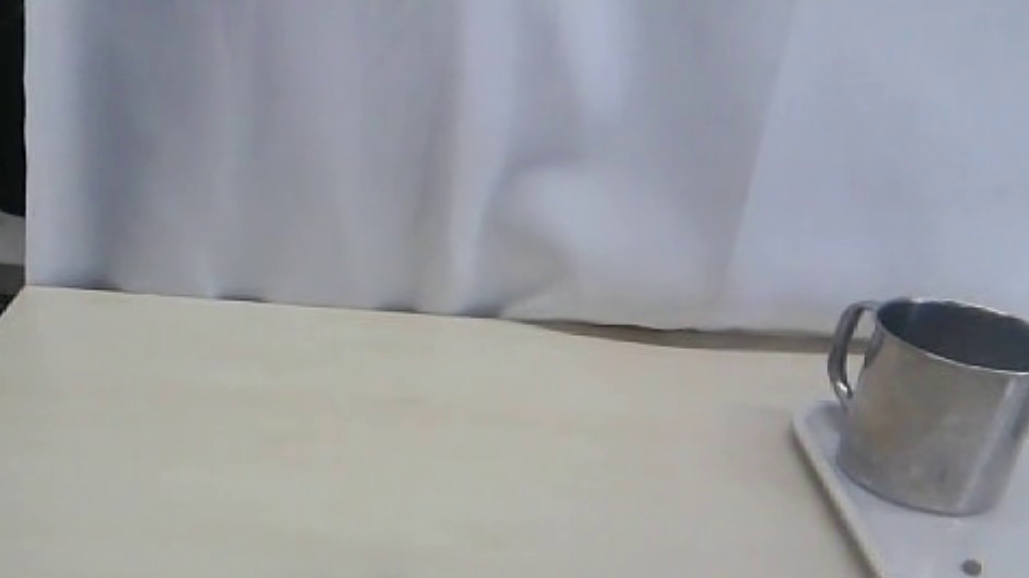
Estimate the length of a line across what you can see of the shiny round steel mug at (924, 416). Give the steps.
Real span ≈ 10.7 cm
Opposite edges: (896, 500), (962, 303)
Span in the image = √((962 − 896)² + (500 − 303)²) = 208 px
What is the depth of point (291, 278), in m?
0.707
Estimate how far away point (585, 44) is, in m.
0.607
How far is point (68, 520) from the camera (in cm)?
49.9
